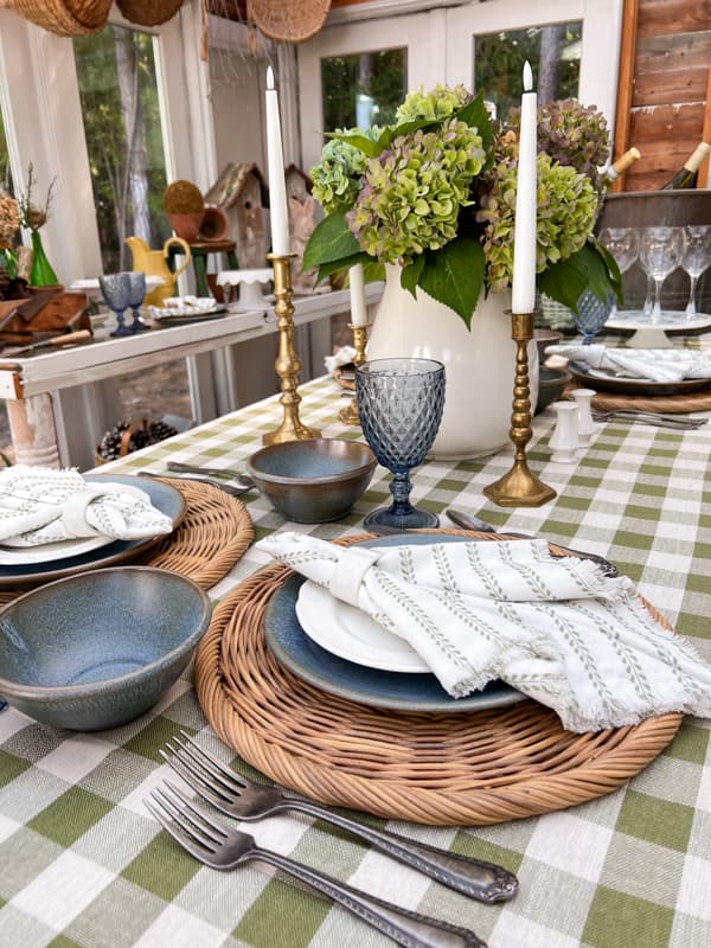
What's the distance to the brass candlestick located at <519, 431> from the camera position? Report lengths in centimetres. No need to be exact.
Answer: 117 cm
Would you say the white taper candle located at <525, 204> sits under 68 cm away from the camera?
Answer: no
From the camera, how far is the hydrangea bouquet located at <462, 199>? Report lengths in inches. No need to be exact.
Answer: 44 in
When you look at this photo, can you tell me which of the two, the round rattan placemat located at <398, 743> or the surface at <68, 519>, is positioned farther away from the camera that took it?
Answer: the surface at <68, 519>
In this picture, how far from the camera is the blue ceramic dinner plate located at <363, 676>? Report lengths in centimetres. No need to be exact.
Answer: 79 cm
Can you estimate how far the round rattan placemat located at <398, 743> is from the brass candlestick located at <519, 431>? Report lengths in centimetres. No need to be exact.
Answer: 50 cm
